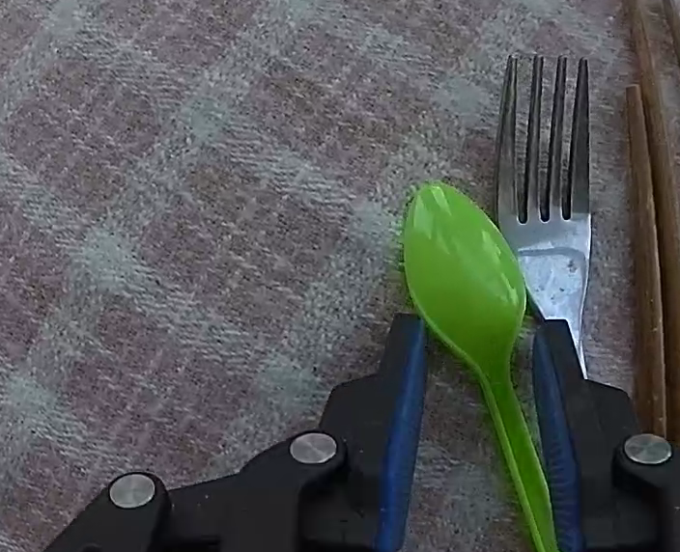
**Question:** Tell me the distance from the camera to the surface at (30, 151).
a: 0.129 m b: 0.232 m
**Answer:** a

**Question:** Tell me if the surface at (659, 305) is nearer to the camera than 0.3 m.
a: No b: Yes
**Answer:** b

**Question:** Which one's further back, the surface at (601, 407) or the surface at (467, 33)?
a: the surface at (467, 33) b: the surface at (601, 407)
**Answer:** a

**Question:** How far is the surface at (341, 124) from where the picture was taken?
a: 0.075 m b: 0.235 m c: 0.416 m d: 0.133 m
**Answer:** d

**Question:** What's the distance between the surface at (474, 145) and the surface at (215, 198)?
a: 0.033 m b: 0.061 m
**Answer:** b

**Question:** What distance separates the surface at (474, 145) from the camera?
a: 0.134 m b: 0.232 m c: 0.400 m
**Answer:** a

